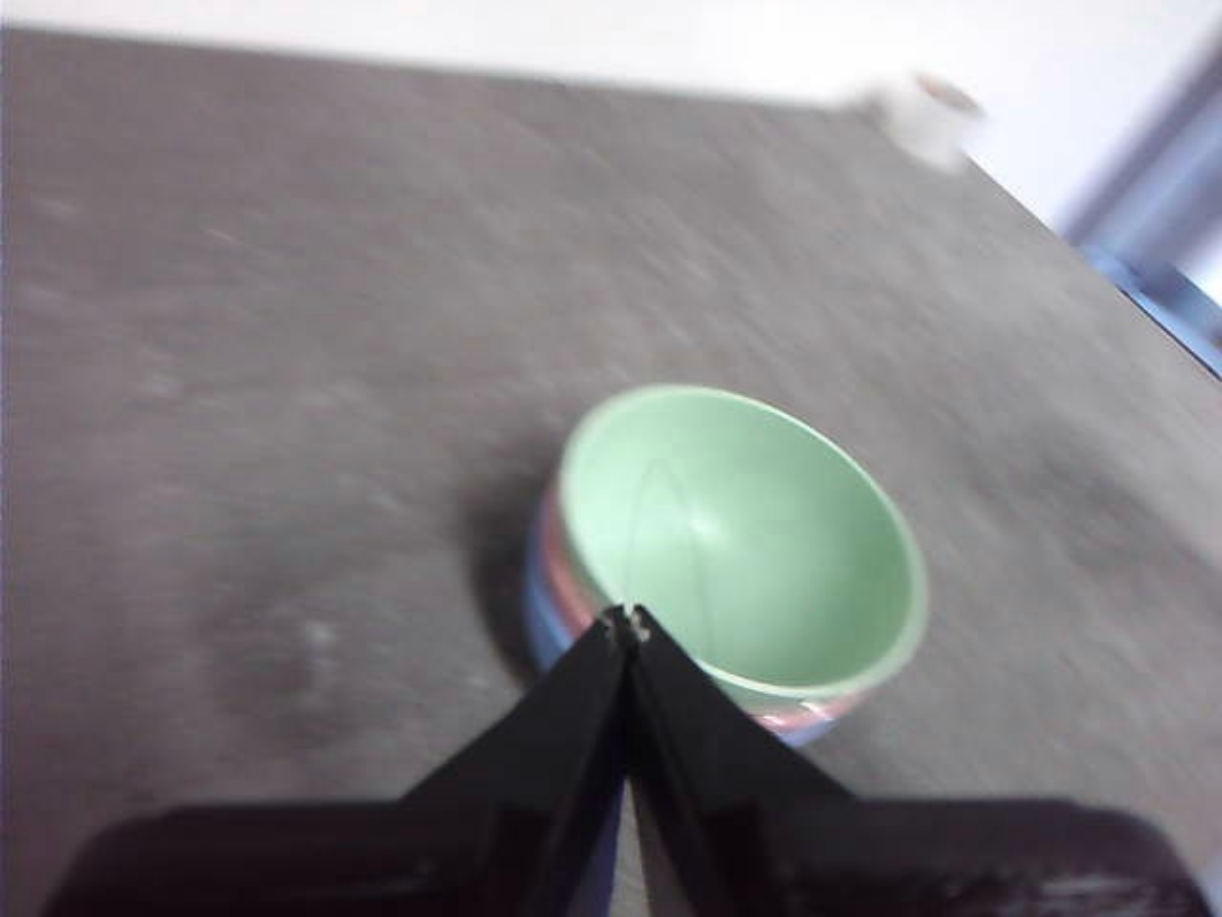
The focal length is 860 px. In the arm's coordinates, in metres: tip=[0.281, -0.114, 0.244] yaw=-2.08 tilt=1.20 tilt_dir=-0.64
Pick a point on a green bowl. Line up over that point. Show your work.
Green bowl: at (747, 535)
Going straight down, the gripper lands: below the image
Offset right in the image: about 0.122 m
Offset up in the image: about 0.208 m
Image right, in the arm's axes = (cos(yaw), sin(yaw)) = (cos(-2.08), sin(-2.08)) = (-0.487, -0.873)
Image up, in the arm's axes = (-sin(yaw), cos(yaw)) = (0.873, -0.487)
Move = offset right * image right + offset up * image up = 0.122 * (-0.487, -0.873) + 0.208 * (0.873, -0.487) = (0.122, -0.208) m
New position = tip + move = (0.281, -0.114) + (0.122, -0.208) = (0.403, -0.322) m
Distance to move = sqrt(0.122^2 + (-0.208)^2) = 0.241 m
Already lined up (within 0.02 m)? 0.241 >= 0.02, so no
